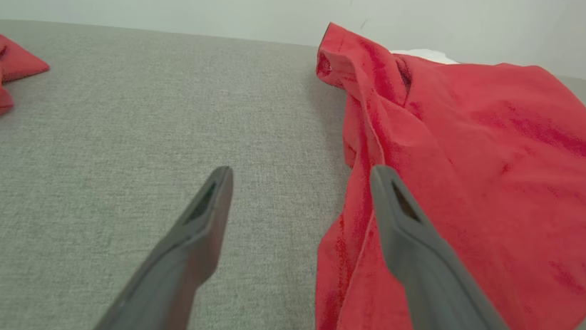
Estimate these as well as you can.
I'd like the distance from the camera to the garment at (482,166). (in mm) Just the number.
228
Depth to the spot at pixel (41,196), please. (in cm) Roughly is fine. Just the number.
18
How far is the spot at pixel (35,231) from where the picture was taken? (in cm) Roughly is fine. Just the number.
16
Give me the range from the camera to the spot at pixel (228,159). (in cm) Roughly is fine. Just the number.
22
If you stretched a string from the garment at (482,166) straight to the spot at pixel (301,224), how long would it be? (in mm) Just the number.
129
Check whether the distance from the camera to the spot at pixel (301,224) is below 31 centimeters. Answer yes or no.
yes
